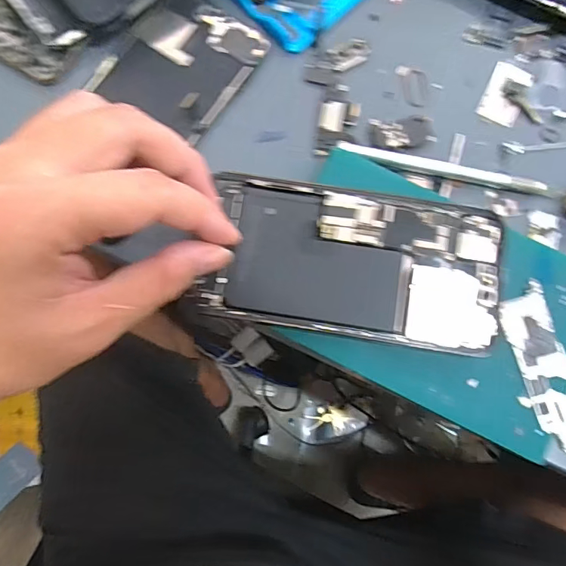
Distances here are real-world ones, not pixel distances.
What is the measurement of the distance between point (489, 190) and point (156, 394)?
1.177 feet

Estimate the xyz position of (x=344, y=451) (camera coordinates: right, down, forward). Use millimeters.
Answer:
(128, 352, 930)

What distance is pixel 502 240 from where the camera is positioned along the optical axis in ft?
0.765

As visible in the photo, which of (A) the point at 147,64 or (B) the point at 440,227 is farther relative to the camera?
(A) the point at 147,64

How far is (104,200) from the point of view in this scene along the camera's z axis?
15.9 centimetres

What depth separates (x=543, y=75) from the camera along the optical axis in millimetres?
283

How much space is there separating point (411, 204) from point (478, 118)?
0.086 meters

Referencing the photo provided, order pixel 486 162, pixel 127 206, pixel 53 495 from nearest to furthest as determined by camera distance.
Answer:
pixel 127 206 < pixel 486 162 < pixel 53 495

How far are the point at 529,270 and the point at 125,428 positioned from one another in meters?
0.382

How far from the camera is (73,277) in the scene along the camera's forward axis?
174 millimetres

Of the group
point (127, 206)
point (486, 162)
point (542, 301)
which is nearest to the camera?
point (127, 206)

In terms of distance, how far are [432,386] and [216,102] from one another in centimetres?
20.2

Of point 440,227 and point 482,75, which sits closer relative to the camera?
point 440,227

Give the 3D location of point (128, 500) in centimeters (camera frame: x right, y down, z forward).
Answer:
(-14.7, 20.7, 42.4)

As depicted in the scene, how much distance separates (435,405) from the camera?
226mm

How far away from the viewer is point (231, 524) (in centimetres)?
44.3

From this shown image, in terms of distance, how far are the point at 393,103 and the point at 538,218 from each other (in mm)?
109

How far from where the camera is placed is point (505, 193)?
266 millimetres

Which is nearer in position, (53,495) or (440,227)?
(440,227)

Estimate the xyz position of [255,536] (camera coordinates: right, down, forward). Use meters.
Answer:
(-0.028, 0.253, 0.444)

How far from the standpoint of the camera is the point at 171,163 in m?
0.197

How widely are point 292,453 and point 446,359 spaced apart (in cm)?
78.1

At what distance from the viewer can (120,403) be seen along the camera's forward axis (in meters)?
0.447
